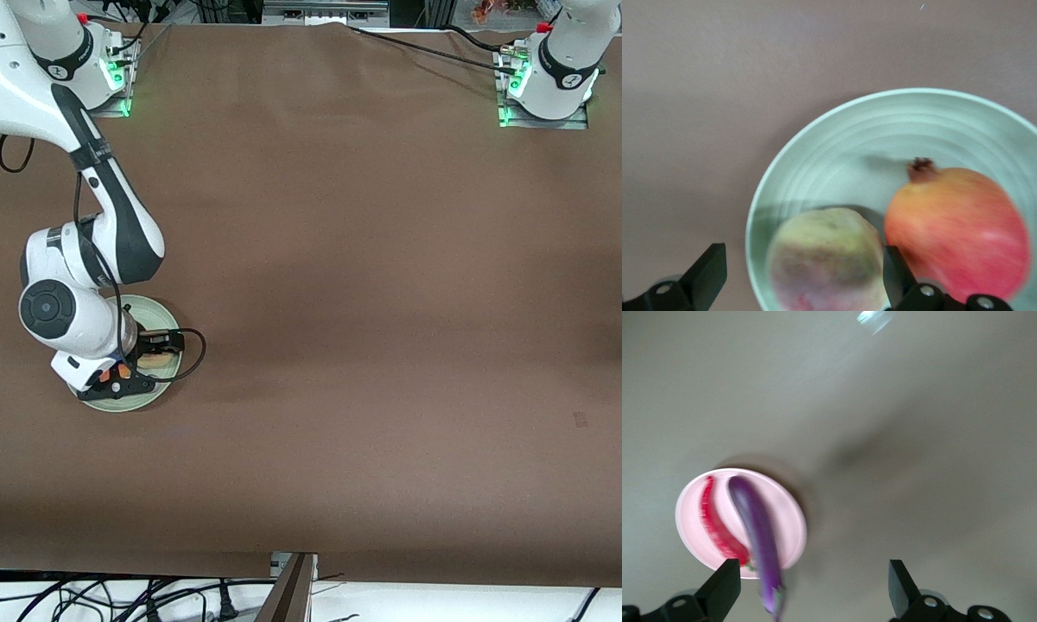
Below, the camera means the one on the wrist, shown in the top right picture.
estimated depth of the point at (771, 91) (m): 0.194
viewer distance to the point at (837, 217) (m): 0.175
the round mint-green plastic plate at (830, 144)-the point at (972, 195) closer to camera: point at (972, 195)
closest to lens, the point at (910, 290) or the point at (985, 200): point at (910, 290)
